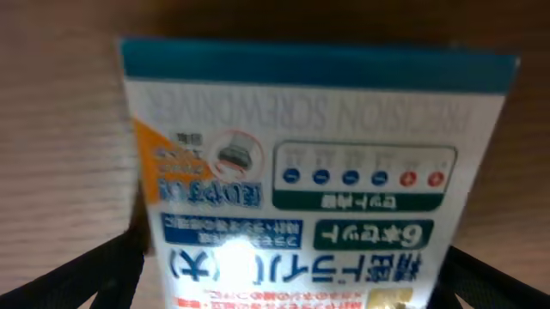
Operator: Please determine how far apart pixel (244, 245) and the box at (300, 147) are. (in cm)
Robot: 2.8 cm.
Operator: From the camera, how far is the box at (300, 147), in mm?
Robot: 57 mm.
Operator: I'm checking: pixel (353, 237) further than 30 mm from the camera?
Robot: Yes.
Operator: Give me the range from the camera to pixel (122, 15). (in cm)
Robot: 7.0 cm.
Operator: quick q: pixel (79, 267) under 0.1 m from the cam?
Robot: Yes.
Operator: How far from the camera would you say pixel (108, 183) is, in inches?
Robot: 3.6 in.
